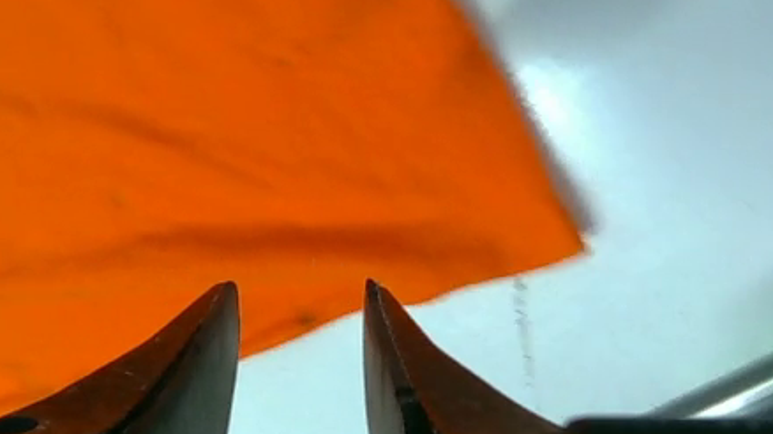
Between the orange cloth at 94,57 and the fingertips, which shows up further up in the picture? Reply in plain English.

The orange cloth at 94,57 is further up in the picture.

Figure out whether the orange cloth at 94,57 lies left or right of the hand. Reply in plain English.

Easy: left.

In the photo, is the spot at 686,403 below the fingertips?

Yes.

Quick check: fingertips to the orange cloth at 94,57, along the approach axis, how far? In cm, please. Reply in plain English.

10.4 centimetres more.

